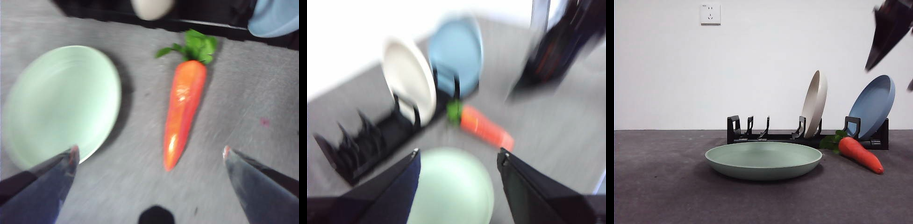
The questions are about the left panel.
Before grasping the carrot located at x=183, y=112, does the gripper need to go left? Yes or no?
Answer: no
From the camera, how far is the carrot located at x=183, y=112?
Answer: 0.259m
